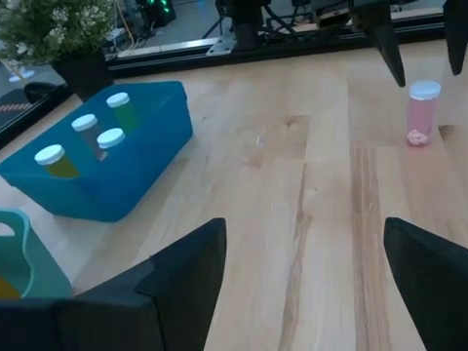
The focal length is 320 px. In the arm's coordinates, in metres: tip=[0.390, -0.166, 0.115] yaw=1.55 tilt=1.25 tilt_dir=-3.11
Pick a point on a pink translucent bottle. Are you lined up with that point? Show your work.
Pink translucent bottle: at (424, 88)
Going straight down, the gripper lands: below the picture
Error right in the picture ≈ 0.117 m
Error up in the picture ≈ 0.202 m
Picture right, in the arm's axes = (cos(yaw), sin(yaw)) = (cos(1.55), sin(1.55)) = (0.021, 1.000)
Picture up, in the arm's axes = (-sin(yaw), cos(yaw)) = (-1.000, 0.021)
Move = error right × picture right + error up × picture up = 0.117 × (0.021, 1.000) + 0.202 × (-1.000, 0.021) = (-0.200, 0.121) m
Goal = tip + move = (0.390, -0.166) + (-0.200, 0.121) = (0.190, -0.045) m
Length of the move = √((-0.200)² + 0.121²) = 0.234 m
Lined up (within 0.02 m)? 0.234 ≥ 0.02, so no
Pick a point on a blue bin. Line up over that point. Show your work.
Blue bin: at (97, 196)
Going straight down, the gripper lands: below the picture
Error right in the picture ≈ -0.190 m
Error up in the picture ≈ 0.139 m
Picture right, in the arm's axes = (cos(yaw), sin(yaw)) = (cos(1.55), sin(1.55)) = (0.021, 1.000)
Picture up, in the arm's axes = (-sin(yaw), cos(yaw)) = (-1.000, 0.021)
Move = error right × picture right + error up × picture up = -0.190 × (0.021, 1.000) + 0.139 × (-1.000, 0.021) = (-0.143, -0.187) m
Goal = tip + move = (0.390, -0.166) + (-0.143, -0.187) = (0.247, -0.353) m
Length of the move = √((-0.143)² + (-0.187)²) = 0.235 m
Lined up before the move (within 0.02 m)? 0.235 ≥ 0.02, so no
